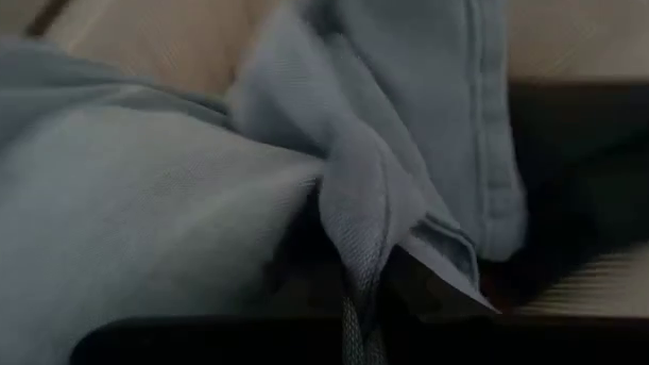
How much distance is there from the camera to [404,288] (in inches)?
2.66

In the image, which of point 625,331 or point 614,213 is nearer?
point 625,331

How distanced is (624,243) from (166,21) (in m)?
0.28

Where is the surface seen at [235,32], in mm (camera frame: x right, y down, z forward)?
(-76, -128, 295)

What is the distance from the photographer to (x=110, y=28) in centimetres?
18.8

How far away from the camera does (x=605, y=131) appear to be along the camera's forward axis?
15.5 centimetres

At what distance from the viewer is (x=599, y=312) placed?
16.1cm

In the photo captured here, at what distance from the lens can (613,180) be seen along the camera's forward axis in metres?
0.15

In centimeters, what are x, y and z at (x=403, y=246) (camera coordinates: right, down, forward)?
(2.1, 1.7, 9.3)

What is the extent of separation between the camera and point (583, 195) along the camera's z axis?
15.7 cm

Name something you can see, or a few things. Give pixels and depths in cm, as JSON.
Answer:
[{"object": "light blue garment", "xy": [358, 241], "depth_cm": 8.6}]

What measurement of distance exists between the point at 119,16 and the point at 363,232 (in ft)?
0.63

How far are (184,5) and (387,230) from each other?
22.4cm

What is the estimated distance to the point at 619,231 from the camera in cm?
15.0

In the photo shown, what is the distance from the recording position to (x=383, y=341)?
7.7 cm

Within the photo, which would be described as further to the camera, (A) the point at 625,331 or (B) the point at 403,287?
(B) the point at 403,287

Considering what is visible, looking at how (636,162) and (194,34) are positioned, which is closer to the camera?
(636,162)
